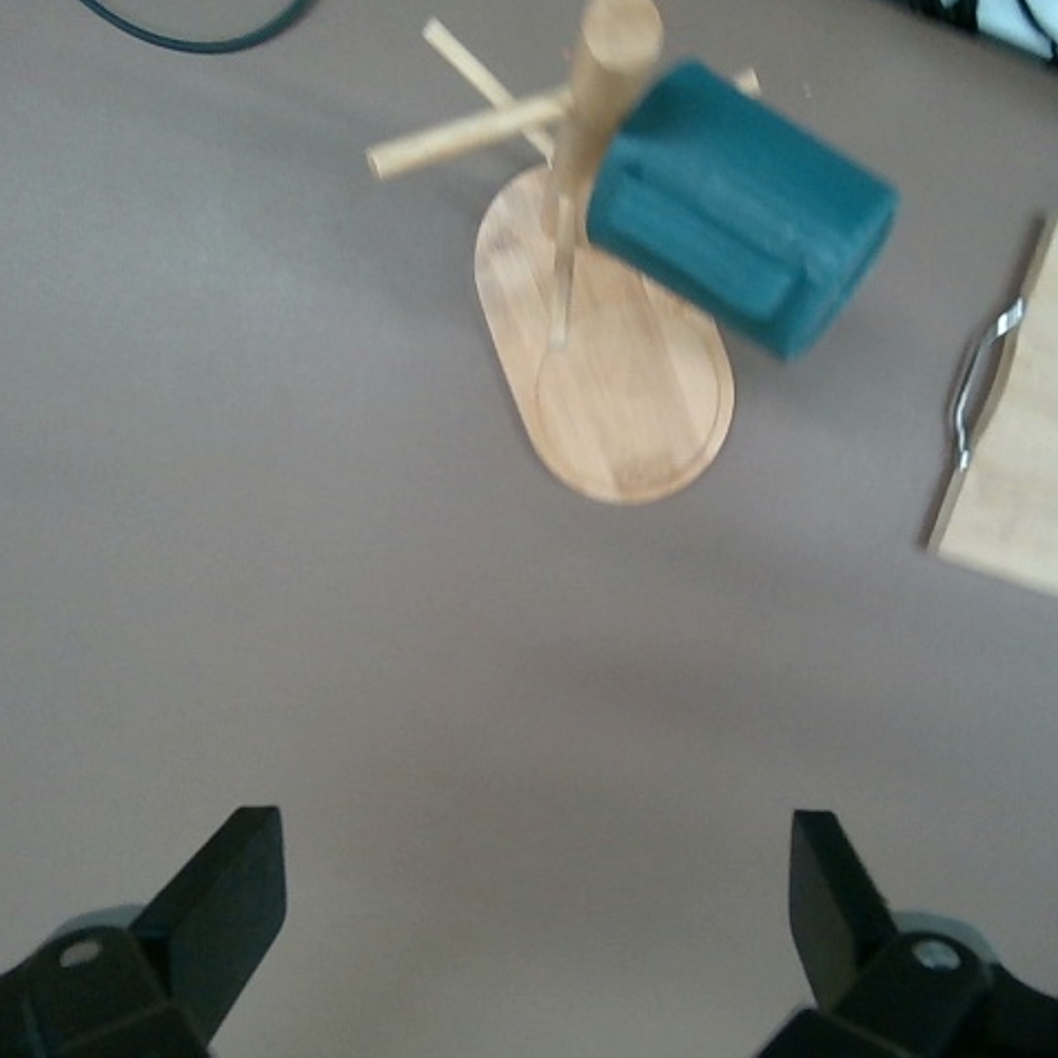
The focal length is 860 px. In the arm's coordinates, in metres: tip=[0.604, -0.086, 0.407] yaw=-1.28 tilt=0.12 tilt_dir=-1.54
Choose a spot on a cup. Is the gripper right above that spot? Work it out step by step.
Cup: at (750, 207)
Going straight down, the gripper lands at: (504, 559)
Error right in the image ~ 0.087 m
Error up in the image ~ 0.158 m
Image right, in the arm's axes = (cos(yaw), sin(yaw)) = (cos(-1.28), sin(-1.28)) = (0.287, -0.958)
Image up, in the arm's axes = (-sin(yaw), cos(yaw)) = (0.958, 0.287)
Move = error right * image right + error up * image up = 0.087 * (0.287, -0.958) + 0.158 * (0.958, 0.287) = (0.176, -0.038) m
New position = tip + move = (0.604, -0.086) + (0.176, -0.038) = (0.780, -0.124) m
Distance to move = sqrt(0.176**2 + (-0.038)**2) = 0.180 m
Lined up (within 0.02 m)? 0.180 >= 0.02, so no
